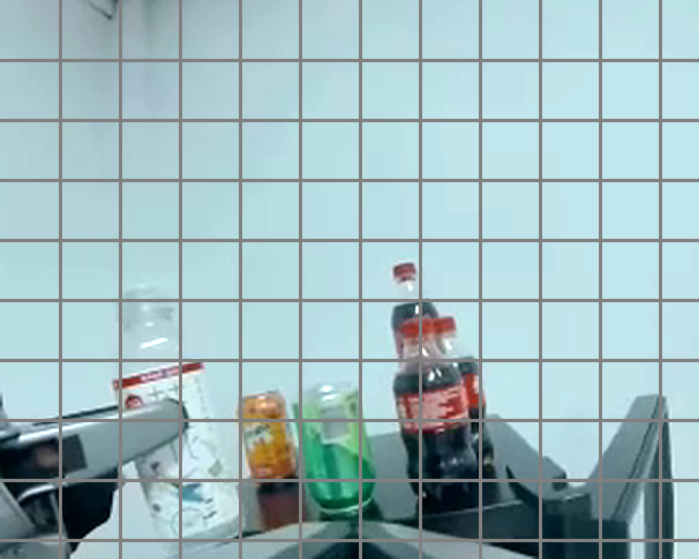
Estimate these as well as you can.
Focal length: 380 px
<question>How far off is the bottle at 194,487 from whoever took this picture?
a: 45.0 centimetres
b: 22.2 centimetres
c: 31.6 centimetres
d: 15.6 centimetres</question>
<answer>b</answer>
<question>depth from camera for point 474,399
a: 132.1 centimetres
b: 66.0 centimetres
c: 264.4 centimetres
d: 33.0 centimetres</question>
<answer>d</answer>
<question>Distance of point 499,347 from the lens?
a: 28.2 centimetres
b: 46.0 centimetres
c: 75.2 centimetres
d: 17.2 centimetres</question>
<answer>c</answer>
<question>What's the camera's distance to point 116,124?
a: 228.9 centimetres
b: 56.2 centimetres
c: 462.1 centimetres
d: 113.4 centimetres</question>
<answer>d</answer>
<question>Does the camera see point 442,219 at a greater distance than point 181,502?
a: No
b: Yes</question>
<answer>b</answer>
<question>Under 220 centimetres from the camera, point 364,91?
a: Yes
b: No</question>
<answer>a</answer>
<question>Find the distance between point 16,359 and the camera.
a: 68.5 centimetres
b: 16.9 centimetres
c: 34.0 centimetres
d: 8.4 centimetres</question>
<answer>a</answer>
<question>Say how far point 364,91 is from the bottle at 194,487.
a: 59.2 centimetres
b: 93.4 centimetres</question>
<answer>b</answer>
